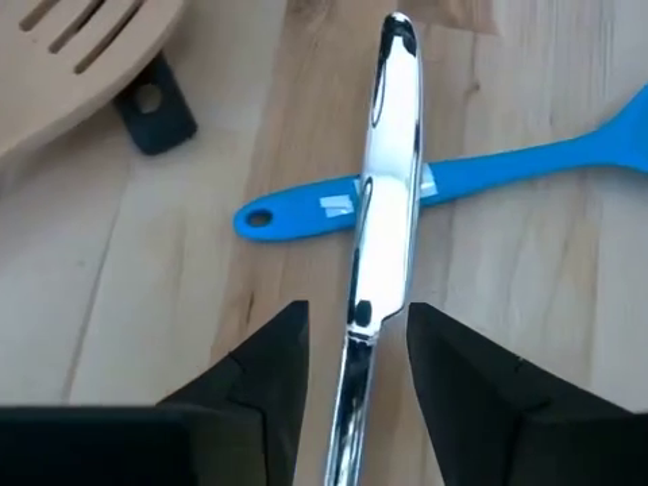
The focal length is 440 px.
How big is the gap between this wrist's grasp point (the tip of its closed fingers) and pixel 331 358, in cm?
4.7

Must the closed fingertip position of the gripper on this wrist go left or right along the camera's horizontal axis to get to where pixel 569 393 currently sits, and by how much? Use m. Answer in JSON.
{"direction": "right", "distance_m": 0.025}

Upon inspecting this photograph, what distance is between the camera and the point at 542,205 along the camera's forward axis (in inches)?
6.40

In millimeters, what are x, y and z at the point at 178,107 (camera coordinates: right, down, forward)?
(-50, -47, 151)

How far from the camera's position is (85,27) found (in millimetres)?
141

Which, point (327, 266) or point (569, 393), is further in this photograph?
point (327, 266)

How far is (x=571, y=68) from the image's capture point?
173 mm

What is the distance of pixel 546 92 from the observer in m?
0.171

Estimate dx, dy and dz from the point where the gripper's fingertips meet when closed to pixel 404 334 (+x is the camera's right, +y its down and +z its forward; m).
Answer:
(0.018, 0.013, 0.044)

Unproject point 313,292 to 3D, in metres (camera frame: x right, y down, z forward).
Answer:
(-0.004, 0.017, 0.154)

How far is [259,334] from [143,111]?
0.340 ft

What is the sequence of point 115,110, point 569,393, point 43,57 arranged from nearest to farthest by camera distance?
1. point 569,393
2. point 43,57
3. point 115,110

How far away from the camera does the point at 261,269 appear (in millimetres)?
155

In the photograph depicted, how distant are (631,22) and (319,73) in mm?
128

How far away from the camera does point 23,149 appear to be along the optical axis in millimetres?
138

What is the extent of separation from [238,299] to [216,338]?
0.015 metres

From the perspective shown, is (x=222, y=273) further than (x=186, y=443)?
Yes

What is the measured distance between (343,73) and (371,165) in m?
0.047

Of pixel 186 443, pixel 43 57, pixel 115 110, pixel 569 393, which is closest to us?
pixel 186 443

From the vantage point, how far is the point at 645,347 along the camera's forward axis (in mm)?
155

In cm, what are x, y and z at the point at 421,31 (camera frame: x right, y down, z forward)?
(3.8, -8.3, 17.3)

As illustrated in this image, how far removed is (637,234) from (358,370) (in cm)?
11.5

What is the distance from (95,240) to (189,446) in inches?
5.50

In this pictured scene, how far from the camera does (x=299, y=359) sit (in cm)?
8.5

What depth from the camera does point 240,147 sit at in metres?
0.162

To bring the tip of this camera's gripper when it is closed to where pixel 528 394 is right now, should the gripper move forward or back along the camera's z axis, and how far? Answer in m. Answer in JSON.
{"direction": "back", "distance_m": 0.049}

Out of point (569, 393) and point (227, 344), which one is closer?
point (569, 393)
